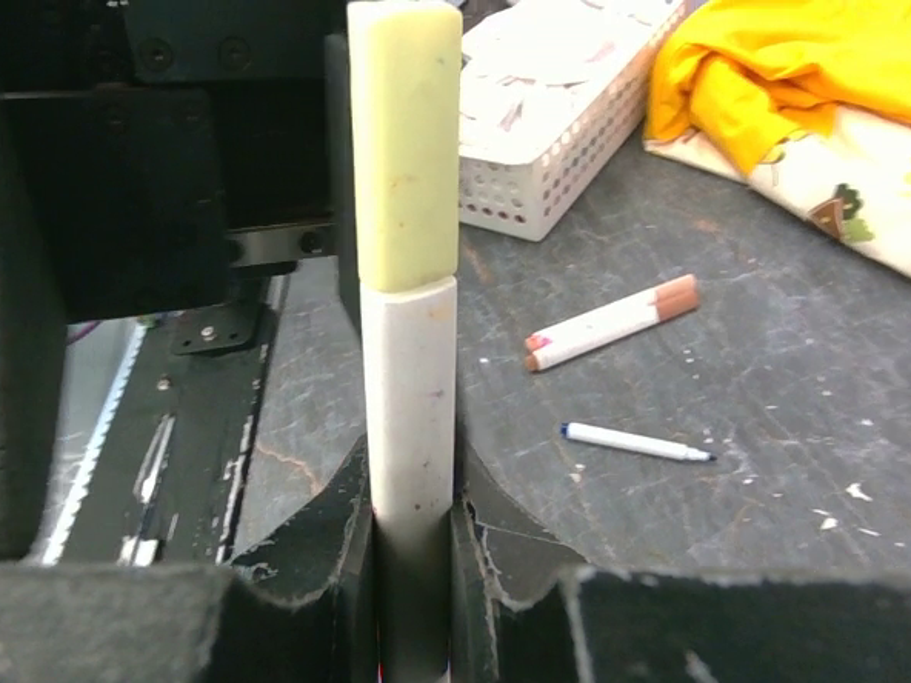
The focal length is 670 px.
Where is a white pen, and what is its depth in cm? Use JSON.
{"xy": [577, 431], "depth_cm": 39.6}
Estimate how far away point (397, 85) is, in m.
0.069
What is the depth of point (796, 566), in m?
0.325
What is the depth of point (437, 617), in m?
0.103
